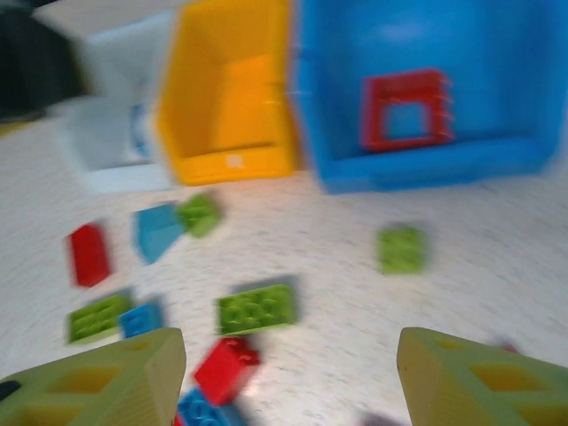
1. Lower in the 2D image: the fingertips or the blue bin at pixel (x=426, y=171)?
the fingertips
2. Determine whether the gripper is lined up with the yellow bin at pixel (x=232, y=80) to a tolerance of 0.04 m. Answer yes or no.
no
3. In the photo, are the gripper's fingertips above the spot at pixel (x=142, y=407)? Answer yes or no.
yes
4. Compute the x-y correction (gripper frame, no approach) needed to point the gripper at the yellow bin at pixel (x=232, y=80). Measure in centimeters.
6.3 to the left; 3.7 up
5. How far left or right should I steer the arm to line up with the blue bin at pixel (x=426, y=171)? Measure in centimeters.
9.4 to the right
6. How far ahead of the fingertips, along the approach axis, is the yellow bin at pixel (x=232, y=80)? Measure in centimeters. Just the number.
35.4
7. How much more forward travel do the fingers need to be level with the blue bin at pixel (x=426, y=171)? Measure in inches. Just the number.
6.2
